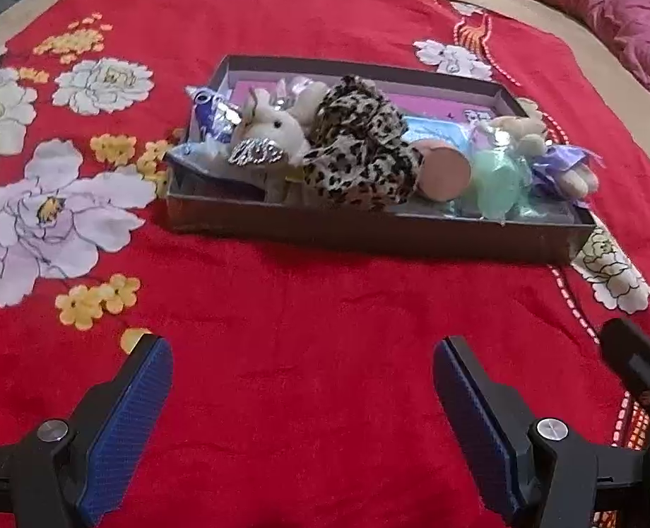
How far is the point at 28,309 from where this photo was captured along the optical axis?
0.213 meters

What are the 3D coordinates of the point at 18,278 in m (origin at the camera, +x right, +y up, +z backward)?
(-0.189, -0.013, -0.222)

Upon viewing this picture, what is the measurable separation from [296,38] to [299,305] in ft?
1.219

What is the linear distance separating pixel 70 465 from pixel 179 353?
0.155 metres

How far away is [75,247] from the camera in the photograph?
0.784 feet

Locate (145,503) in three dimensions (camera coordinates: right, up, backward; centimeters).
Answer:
(-8.1, -11.3, -16.9)

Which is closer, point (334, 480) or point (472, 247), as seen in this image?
point (334, 480)

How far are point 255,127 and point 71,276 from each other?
142mm

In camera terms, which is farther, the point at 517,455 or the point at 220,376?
the point at 220,376

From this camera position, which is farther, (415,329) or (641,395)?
(415,329)

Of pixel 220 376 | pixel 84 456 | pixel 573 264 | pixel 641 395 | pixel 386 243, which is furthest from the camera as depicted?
pixel 573 264

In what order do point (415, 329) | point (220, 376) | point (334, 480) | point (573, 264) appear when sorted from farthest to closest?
point (573, 264), point (415, 329), point (220, 376), point (334, 480)

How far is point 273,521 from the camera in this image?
6.92 inches

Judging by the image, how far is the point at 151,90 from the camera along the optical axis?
0.368m

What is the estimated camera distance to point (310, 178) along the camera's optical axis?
0.242 metres

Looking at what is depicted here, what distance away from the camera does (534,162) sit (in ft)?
0.930

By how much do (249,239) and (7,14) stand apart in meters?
0.645

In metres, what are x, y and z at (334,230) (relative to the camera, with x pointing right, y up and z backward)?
(0.006, 0.021, -0.266)

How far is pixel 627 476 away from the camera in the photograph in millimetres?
67

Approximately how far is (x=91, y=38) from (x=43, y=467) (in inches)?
20.39

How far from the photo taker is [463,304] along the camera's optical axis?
0.875ft

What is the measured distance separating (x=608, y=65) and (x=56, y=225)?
92.8 cm

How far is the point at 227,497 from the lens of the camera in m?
0.179
